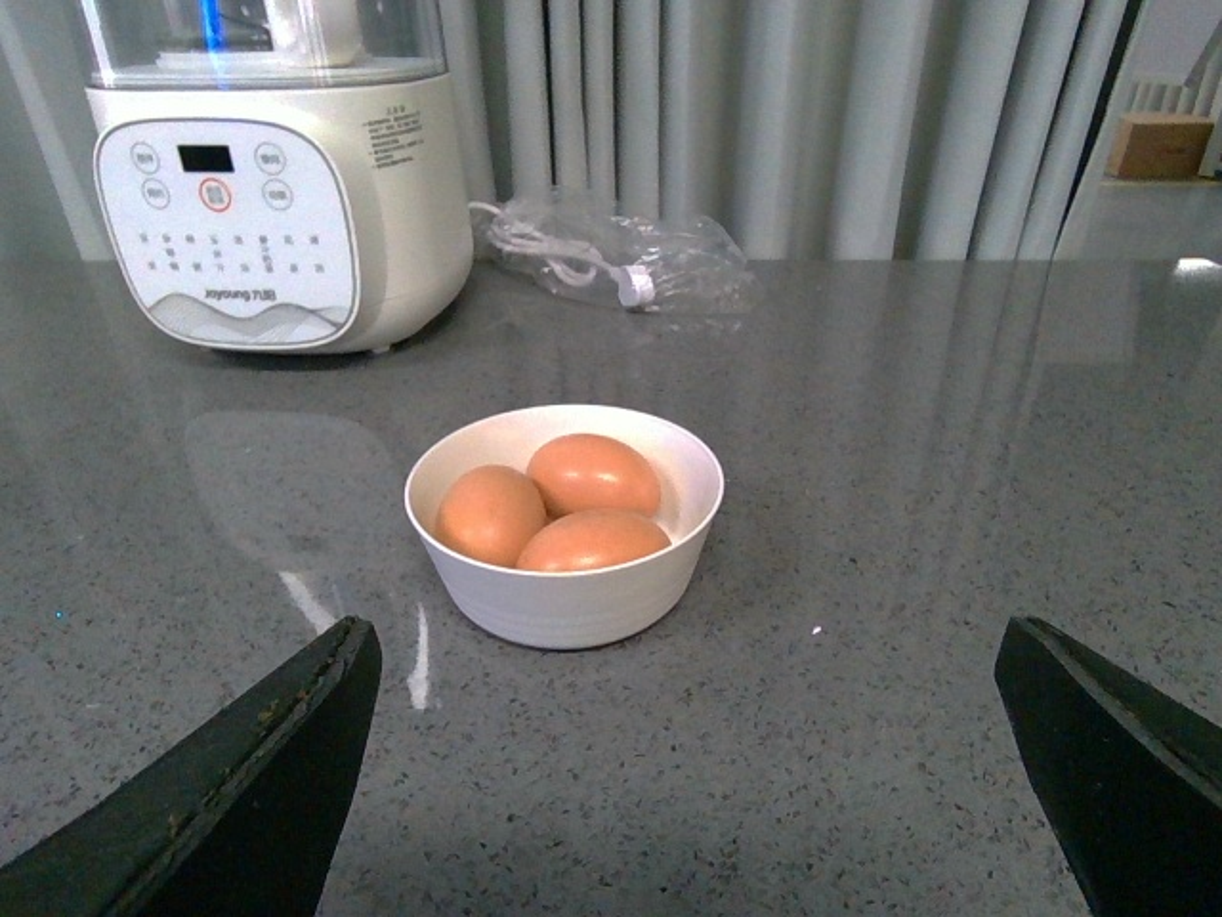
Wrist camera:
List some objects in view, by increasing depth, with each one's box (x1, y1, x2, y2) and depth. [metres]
white bowl: [405, 405, 724, 650], 0.254 m
brown egg: [517, 510, 670, 573], 0.259 m
brown egg: [433, 464, 546, 567], 0.279 m
brown egg: [527, 434, 661, 516], 0.305 m
white kitchen appliance: [80, 0, 474, 353], 0.416 m
white power cord: [468, 201, 655, 308], 0.623 m
clear plastic bag: [472, 187, 758, 313], 0.630 m
gray curtain: [0, 0, 1127, 260], 0.687 m

